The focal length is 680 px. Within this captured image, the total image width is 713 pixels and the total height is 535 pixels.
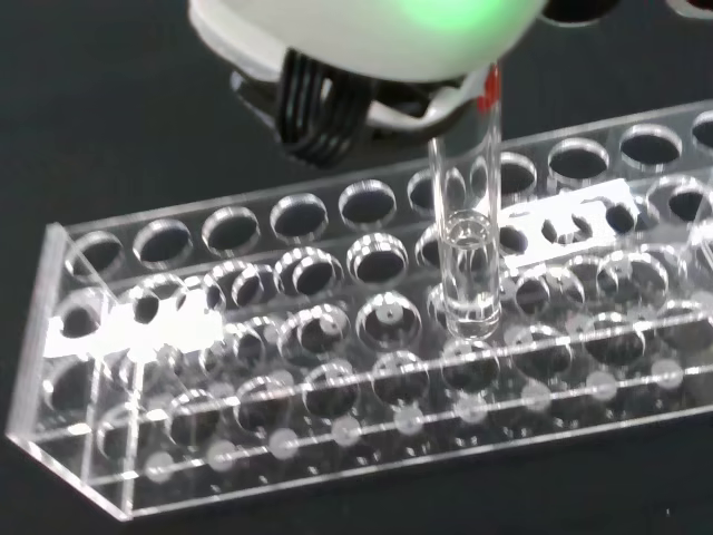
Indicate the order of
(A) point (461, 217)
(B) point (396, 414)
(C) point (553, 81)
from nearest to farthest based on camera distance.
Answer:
(A) point (461, 217), (B) point (396, 414), (C) point (553, 81)

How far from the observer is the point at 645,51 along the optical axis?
0.37 metres

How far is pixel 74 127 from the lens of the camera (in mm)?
399

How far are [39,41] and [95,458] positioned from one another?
1.103 feet

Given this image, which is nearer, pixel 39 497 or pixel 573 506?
pixel 573 506

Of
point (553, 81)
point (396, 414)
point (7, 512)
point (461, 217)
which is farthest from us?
point (553, 81)

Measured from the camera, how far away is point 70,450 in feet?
0.74

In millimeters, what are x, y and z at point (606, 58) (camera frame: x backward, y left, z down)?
(-367, -132, -113)

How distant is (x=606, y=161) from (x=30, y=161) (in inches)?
12.26

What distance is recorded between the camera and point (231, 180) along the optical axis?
0.35 m

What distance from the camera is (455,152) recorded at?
0.16 metres

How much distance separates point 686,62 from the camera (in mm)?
356

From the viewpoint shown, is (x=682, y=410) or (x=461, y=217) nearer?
(x=461, y=217)

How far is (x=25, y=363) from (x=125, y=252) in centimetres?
4.9

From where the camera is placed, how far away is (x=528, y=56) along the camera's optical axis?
37.8 centimetres

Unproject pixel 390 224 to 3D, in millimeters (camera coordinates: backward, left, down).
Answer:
(-234, -11, -15)

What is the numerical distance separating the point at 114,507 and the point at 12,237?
17.0 centimetres

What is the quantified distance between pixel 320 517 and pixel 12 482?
0.13 metres

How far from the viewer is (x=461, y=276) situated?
0.19 m

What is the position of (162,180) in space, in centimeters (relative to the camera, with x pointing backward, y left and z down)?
(-36.0, 10.4, -4.7)

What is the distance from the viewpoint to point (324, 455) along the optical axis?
0.834ft

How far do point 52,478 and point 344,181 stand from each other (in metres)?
0.16
